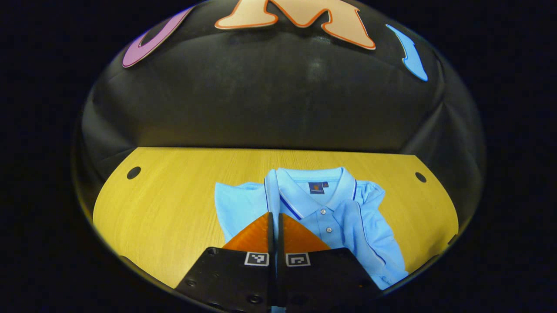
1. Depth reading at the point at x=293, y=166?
0.282 m
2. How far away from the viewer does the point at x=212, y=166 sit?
0.263 m
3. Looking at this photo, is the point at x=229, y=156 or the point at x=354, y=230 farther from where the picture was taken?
The point at x=229, y=156
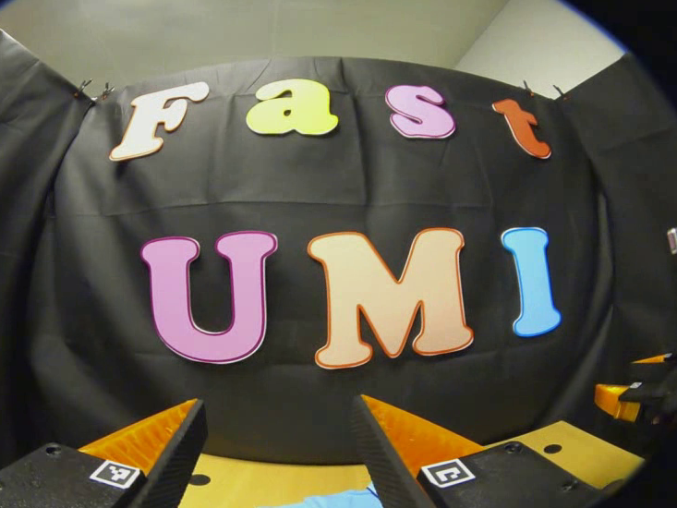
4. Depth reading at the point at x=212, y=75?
0.725 m
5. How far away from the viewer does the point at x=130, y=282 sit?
0.535 m
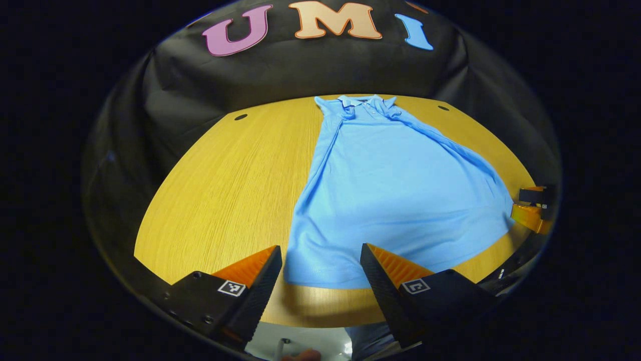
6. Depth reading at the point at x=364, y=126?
0.318 m
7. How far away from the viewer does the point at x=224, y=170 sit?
0.270 m
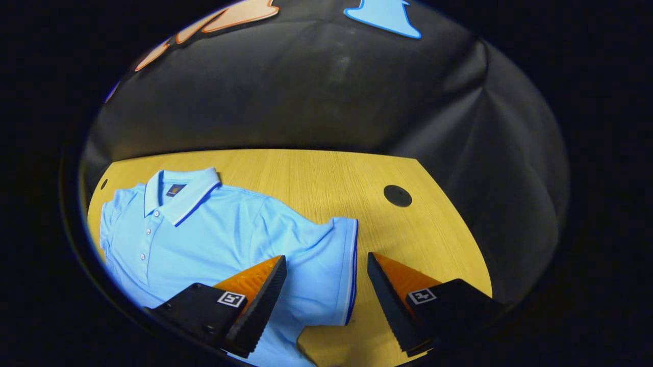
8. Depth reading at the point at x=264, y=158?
0.276 m
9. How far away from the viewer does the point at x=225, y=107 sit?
0.216 m
